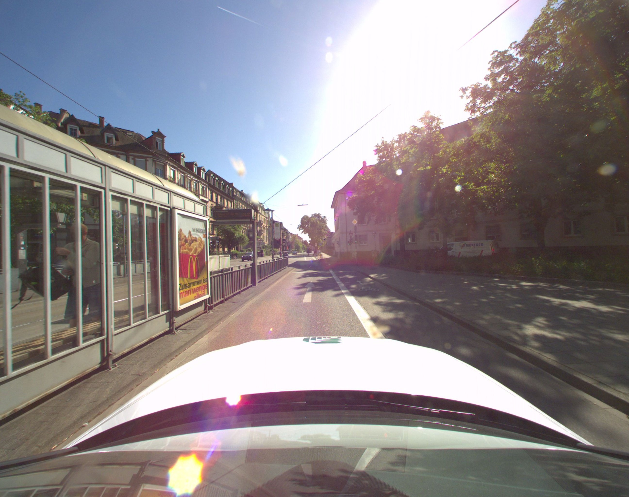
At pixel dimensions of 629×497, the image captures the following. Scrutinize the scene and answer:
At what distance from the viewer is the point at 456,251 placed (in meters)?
18.9

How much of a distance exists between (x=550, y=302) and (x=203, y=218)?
8.17 metres

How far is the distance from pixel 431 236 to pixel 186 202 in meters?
31.7

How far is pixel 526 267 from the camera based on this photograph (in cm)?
896

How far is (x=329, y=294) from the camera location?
27.1 feet

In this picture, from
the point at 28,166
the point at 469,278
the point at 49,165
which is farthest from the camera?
the point at 469,278

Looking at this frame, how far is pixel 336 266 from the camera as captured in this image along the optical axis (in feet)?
76.2

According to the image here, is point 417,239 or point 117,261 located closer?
point 117,261

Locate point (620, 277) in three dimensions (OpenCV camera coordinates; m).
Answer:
(8.44, 0.84, 6.58)

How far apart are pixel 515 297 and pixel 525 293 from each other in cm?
66

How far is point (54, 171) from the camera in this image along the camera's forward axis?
2.39m

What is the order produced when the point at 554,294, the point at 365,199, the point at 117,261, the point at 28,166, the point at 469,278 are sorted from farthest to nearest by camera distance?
the point at 365,199, the point at 469,278, the point at 554,294, the point at 117,261, the point at 28,166

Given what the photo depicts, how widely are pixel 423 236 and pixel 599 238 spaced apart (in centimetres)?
1512

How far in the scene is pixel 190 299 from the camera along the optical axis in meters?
4.81

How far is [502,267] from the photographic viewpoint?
31.4ft

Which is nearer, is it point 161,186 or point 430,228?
point 161,186

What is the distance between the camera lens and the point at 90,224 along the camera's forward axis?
281 centimetres

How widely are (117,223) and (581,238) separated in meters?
31.7

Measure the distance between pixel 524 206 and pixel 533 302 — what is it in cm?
2090

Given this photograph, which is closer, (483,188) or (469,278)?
(469,278)

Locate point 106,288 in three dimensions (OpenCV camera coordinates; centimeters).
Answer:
(-267, 51, 296)

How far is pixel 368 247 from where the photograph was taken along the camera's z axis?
35153 millimetres

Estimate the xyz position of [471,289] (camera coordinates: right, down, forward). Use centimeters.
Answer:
(482, 134, 745)
